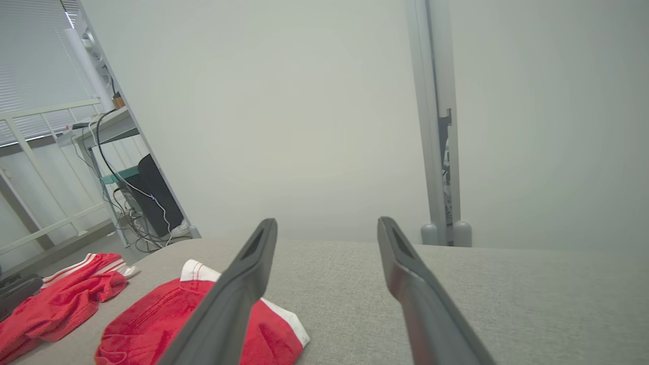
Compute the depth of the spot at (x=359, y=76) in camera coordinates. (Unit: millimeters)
The camera is separated from the spot at (x=359, y=76) by 538 mm.

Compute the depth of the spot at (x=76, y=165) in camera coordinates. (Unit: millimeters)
The camera is separated from the spot at (x=76, y=165) by 2205 mm.

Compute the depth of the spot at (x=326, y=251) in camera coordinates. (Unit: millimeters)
The camera is separated from the spot at (x=326, y=251) by 407 mm.

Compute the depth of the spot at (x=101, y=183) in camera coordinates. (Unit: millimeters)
The camera is separated from the spot at (x=101, y=183) by 1568 mm.

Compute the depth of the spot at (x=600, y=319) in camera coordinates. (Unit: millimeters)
The camera is separated from the spot at (x=600, y=319) by 191 mm.

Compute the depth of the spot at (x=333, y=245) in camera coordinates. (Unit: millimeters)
The camera is separated from the spot at (x=333, y=245) by 431 mm.

